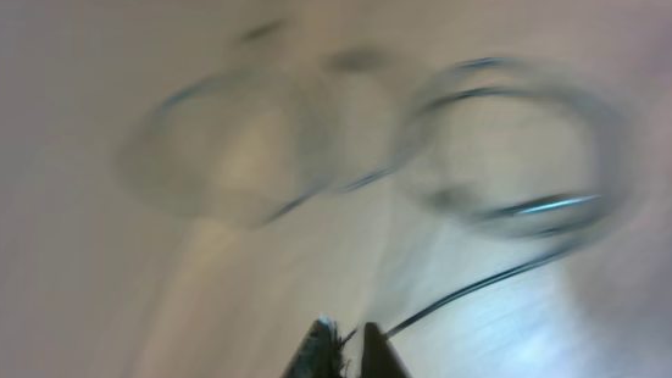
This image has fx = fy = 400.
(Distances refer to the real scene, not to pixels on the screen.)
The point at (17, 60) to the point at (223, 0), how far? Tell me briefly. 19.1 centimeters
Estimate the distance between the camera and the point at (177, 366). Tell me briefly. 46.3 centimeters, roughly.
Tell me how far into the scene the point at (227, 354) sits, measured from the camera. Answer in a sentence. Its depth is about 42.6 centimeters.
